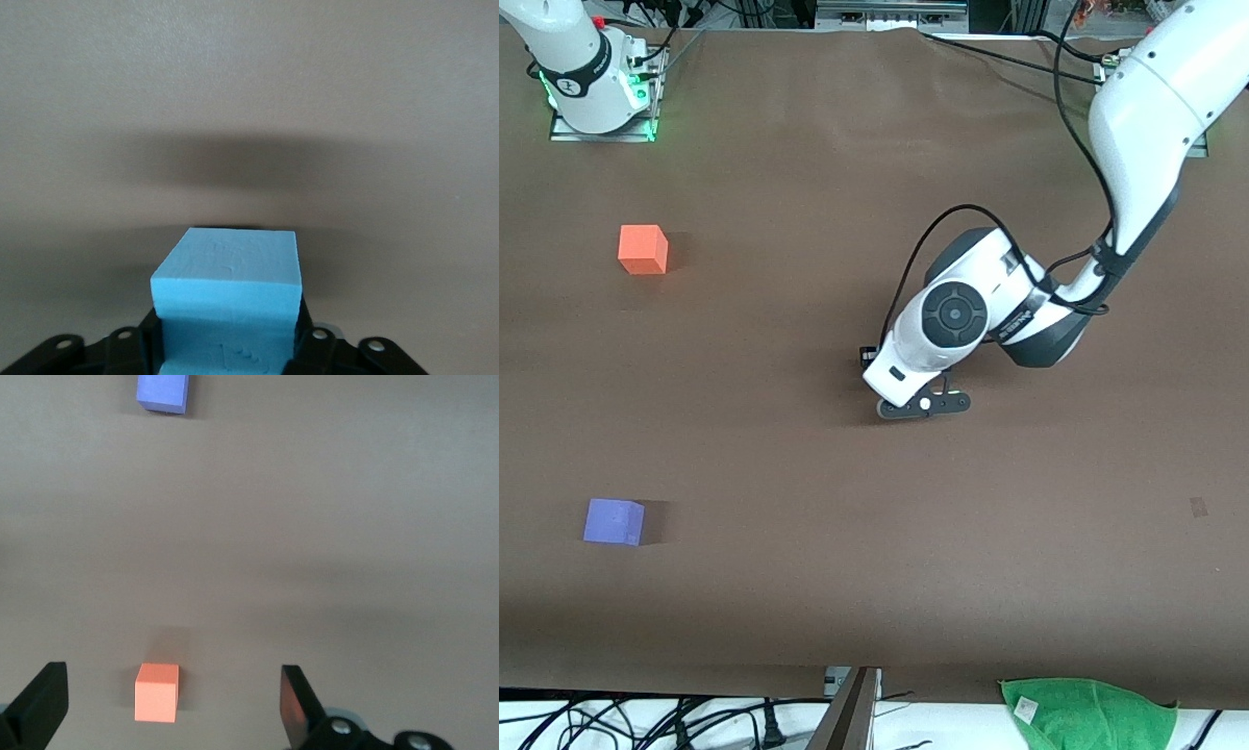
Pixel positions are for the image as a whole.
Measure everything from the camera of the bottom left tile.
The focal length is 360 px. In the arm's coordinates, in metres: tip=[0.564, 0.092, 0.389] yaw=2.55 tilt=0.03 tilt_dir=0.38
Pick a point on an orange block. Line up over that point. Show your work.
Orange block: at (157, 692)
Where the gripper would land: (196, 541)
Offset right in the picture ≈ -0.061 m
Offset up in the picture ≈ -0.219 m
Picture right, in the arm's axes = (cos(yaw), sin(yaw)) = (cos(2.55), sin(2.55)) = (-0.830, 0.558)
Picture up, in the arm's axes = (-sin(yaw), cos(yaw)) = (-0.558, -0.830)
Move = offset right × picture right + offset up × picture up = -0.061 × (-0.830, 0.558) + (-0.219) × (-0.558, -0.830) = (0.173, 0.148) m
Goal = tip + move = (0.564, 0.092) + (0.173, 0.148) = (0.737, 0.240) m
Length of the move = √(0.173² + 0.148²) = 0.228 m
Lined up before the move (within 0.02 m)? 0.228 ≥ 0.02, so no
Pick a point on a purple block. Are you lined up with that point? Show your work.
Purple block: at (162, 382)
Where the gripper would land: (196, 541)
Offset right in the picture ≈ -0.038 m
Offset up in the picture ≈ 0.215 m
Picture right, in the arm's axes = (cos(yaw), sin(yaw)) = (cos(2.55), sin(2.55)) = (-0.830, 0.558)
Picture up, in the arm's axes = (-sin(yaw), cos(yaw)) = (-0.558, -0.830)
Move = offset right × picture right + offset up × picture up = -0.038 × (-0.830, 0.558) + 0.215 × (-0.558, -0.830) = (-0.088, -0.200) m
Goal = tip + move = (0.564, 0.092) + (-0.088, -0.200) = (0.476, -0.108) m
Length of the move = √((-0.088)² + (-0.200)²) = 0.219 m
Lined up (within 0.02 m)? 0.219 ≥ 0.02, so no
